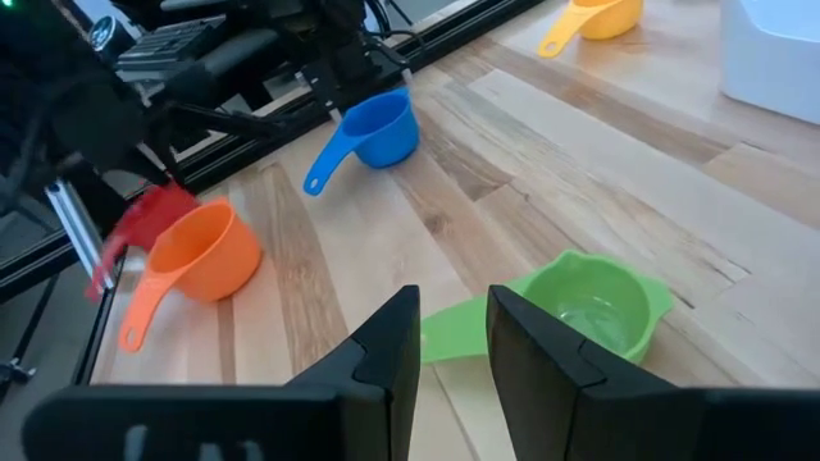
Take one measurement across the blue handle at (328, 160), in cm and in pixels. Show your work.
Actual size ≈ 6.7 cm
Edges: (304, 190), (349, 136)
Size in the image = √((349 − 304)² + (190 − 136)²) = 70 px
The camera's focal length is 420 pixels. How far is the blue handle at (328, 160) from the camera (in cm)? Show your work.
Depth = focal length × actual size ÷ size in the image = 420 × 6.7 ÷ 70 = 40.2 cm
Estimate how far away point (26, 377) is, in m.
1.975
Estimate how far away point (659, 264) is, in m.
0.244
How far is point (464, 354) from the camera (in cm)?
21.8
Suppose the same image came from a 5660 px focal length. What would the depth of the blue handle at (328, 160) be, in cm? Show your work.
Depth = focal length × actual size ÷ size in the image = 5660 × 6.7 ÷ 70 = 541.7 cm
